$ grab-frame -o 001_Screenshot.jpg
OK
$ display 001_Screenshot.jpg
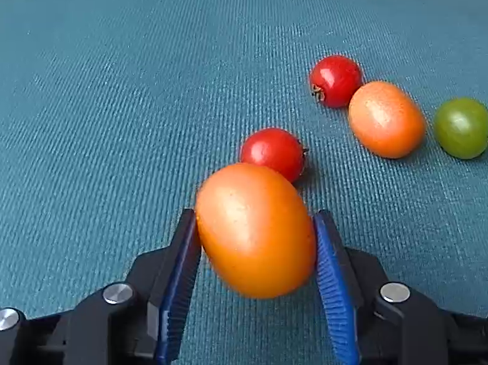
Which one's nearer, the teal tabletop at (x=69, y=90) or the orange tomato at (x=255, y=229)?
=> orange tomato
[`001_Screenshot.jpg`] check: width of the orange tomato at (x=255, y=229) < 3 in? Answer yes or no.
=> yes
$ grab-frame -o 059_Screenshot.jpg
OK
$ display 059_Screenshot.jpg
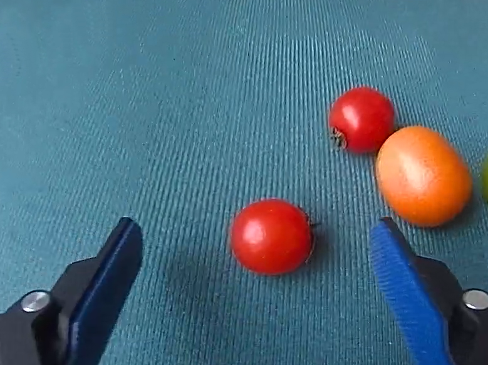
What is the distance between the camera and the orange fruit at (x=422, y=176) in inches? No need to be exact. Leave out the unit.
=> 5
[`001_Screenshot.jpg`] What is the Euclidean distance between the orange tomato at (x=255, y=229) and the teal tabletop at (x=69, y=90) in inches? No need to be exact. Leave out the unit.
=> 6
